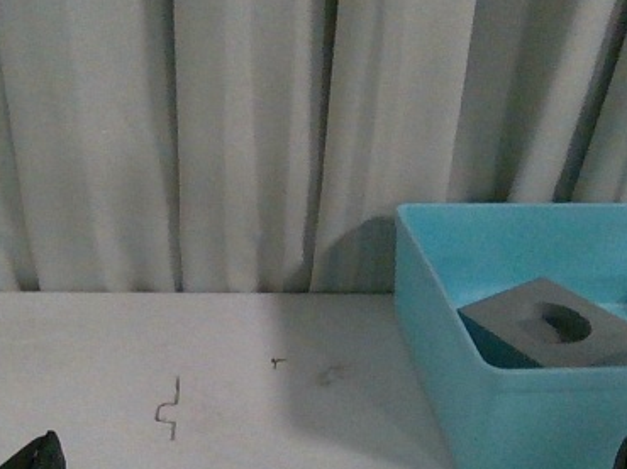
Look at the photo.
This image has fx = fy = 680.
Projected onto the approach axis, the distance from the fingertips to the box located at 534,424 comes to 0.23 meters.
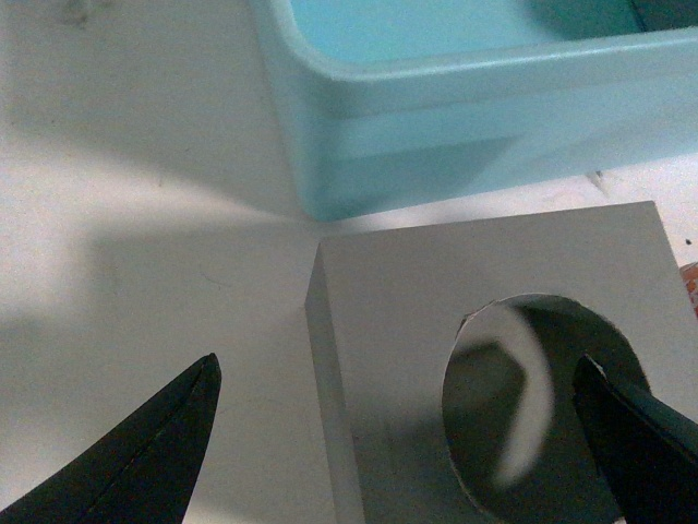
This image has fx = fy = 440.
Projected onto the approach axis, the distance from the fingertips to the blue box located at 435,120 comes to 0.04 meters.
